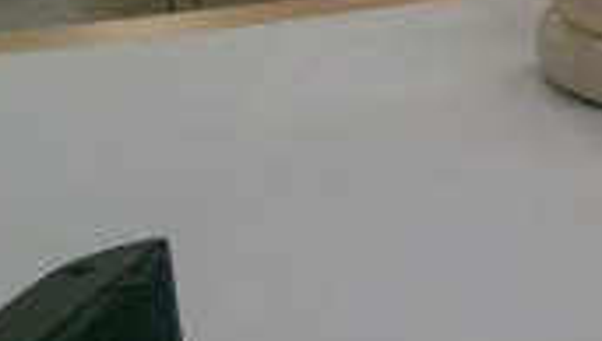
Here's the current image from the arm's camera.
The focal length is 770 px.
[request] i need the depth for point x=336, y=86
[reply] The camera is 0.376 m from point x=336, y=86.
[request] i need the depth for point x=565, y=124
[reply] The camera is 0.333 m from point x=565, y=124.
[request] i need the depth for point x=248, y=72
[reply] The camera is 0.396 m from point x=248, y=72.
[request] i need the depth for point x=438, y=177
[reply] The camera is 0.294 m from point x=438, y=177.
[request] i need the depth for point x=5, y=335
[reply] The camera is 0.074 m from point x=5, y=335.
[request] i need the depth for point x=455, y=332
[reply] The camera is 0.213 m from point x=455, y=332.
